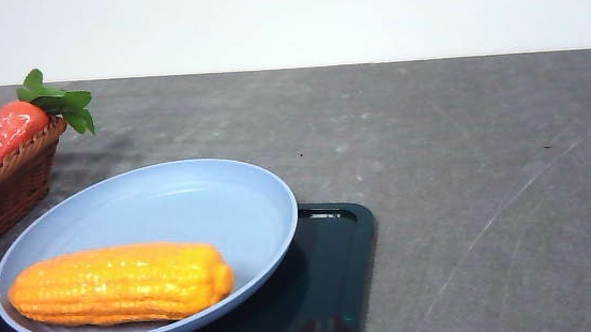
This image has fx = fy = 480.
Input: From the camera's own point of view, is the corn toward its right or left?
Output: left
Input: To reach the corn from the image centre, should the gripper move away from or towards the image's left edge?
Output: towards
